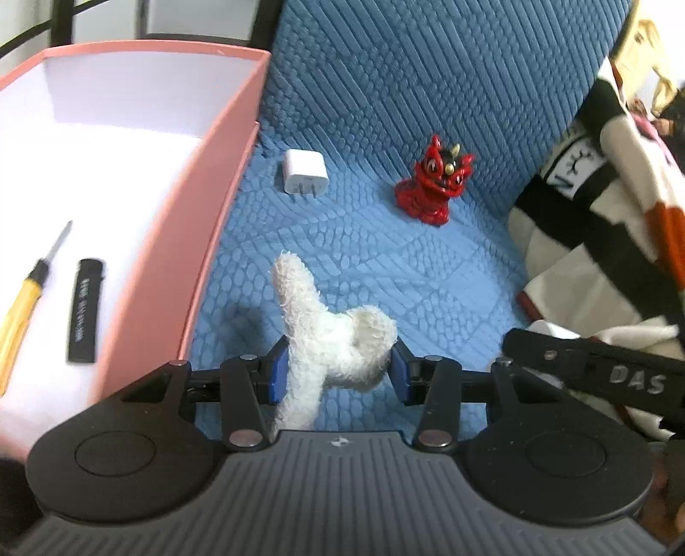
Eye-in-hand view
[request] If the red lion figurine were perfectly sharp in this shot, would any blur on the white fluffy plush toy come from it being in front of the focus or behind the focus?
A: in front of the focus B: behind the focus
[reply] A
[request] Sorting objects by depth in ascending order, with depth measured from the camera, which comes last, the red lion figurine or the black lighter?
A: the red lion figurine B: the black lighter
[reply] A
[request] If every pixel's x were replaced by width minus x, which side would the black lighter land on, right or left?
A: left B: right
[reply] B
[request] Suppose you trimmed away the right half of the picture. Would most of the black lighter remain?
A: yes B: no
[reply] A
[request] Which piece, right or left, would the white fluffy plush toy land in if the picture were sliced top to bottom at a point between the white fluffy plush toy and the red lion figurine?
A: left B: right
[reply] A
